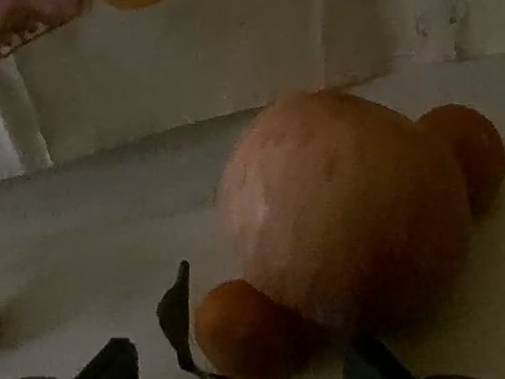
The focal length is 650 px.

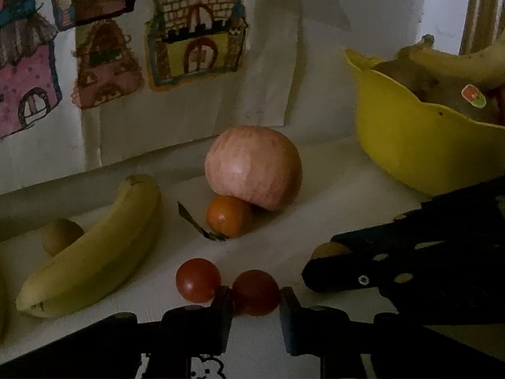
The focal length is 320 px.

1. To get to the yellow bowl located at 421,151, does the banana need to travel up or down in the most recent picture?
up
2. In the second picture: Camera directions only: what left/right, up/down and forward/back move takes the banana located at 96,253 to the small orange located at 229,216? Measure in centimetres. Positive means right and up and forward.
(7.1, 2.1, 4.4)
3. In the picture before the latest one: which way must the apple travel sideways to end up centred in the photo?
left
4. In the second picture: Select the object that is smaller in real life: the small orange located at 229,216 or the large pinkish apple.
small orange
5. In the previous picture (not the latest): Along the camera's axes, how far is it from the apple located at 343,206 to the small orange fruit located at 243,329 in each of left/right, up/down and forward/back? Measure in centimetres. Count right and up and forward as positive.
(-2.2, -3.2, 2.2)
